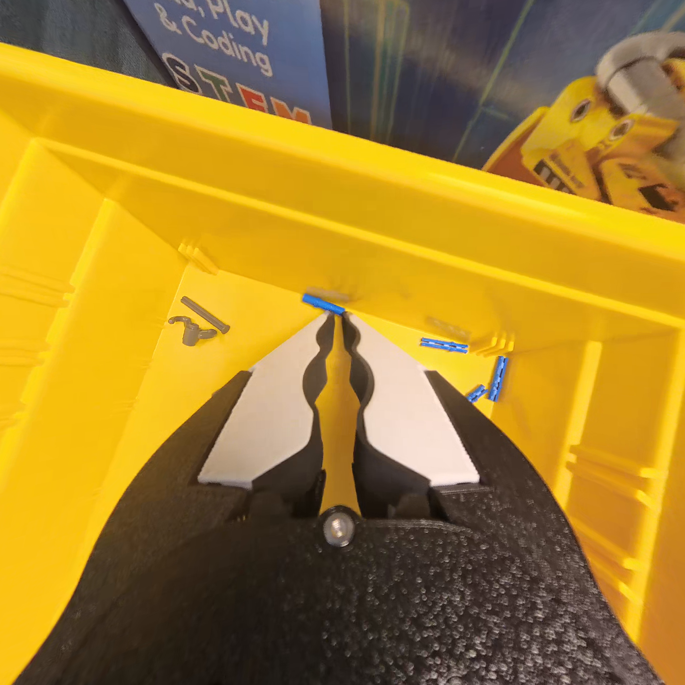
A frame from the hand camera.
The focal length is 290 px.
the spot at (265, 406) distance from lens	0.08 m
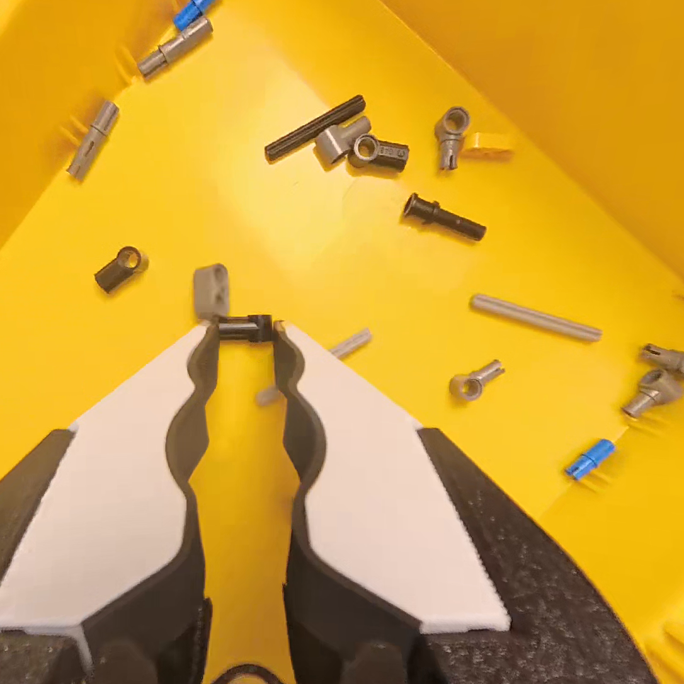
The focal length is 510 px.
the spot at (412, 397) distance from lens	0.16 m
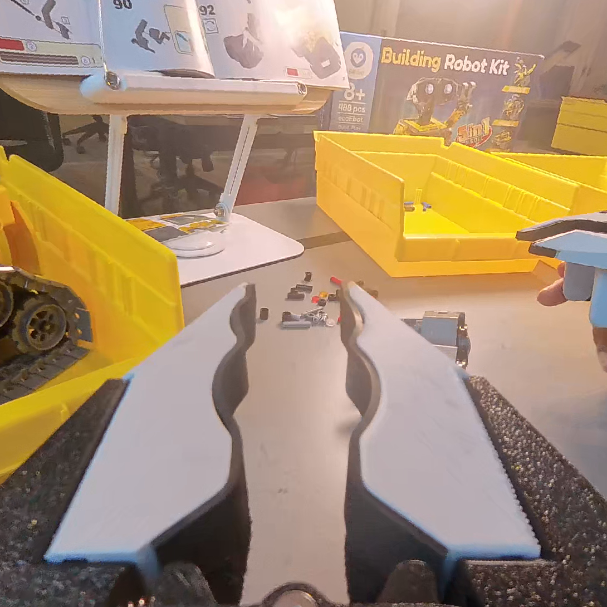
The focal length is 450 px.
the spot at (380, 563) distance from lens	0.07 m
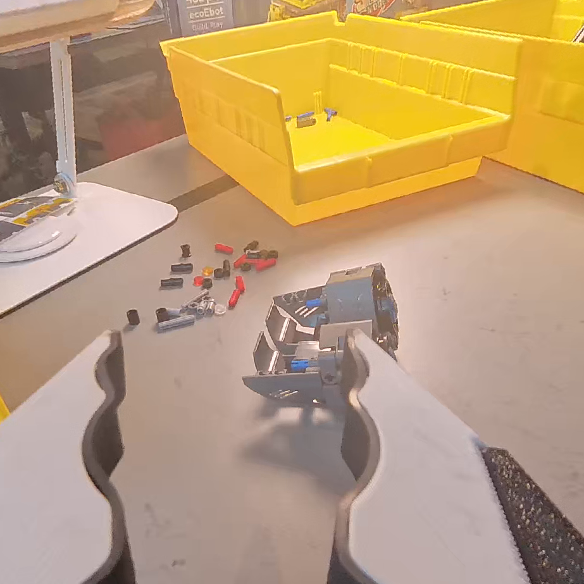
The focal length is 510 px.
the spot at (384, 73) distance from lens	0.60 m
